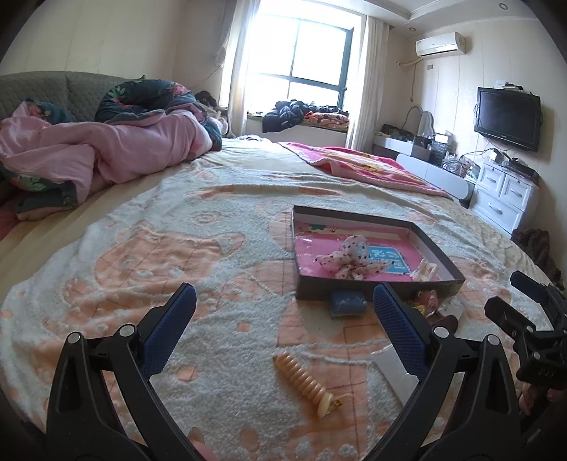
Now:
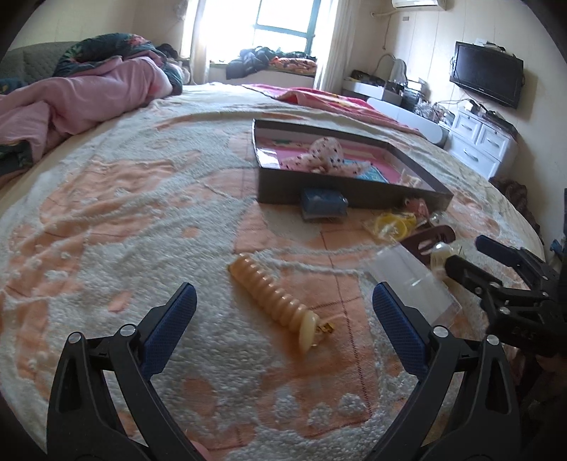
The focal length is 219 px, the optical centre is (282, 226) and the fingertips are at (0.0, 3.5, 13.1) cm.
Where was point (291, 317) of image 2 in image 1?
[315, 395]
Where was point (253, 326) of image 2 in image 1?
[288, 399]
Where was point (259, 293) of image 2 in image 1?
[295, 379]
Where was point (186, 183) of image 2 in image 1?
[234, 272]
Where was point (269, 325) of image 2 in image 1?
[299, 399]
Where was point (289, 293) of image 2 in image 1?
[315, 378]
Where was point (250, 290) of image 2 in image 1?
[289, 376]
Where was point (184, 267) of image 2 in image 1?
[241, 356]
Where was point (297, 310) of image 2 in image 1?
[319, 391]
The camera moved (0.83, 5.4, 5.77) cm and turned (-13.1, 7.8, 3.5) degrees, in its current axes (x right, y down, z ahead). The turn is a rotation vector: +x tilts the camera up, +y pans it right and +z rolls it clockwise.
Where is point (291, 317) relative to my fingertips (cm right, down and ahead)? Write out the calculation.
In image 1: (315, 395)
Lens distortion: too large to triangulate
Depth ≈ 11.4 cm
Right of the camera ≈ 0.5 cm
Down from the camera ≈ 5.1 cm
Offset = (right, down, depth) - fingertips = (0.5, 5.1, 11.4) - (0.0, 3.5, 13.1) = (0.5, 1.6, -1.7) cm
Between the fingers? maybe
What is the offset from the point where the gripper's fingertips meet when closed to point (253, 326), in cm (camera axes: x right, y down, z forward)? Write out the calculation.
In image 1: (288, 399)
Lens distortion: too large to triangulate
Depth ≈ 11.5 cm
Right of the camera ≈ -1.7 cm
Down from the camera ≈ 5.7 cm
Offset = (right, down, depth) - fingertips = (-1.7, 5.7, 11.5) - (0.0, 3.5, 13.1) = (-1.7, 2.2, -1.6) cm
Between the fingers? maybe
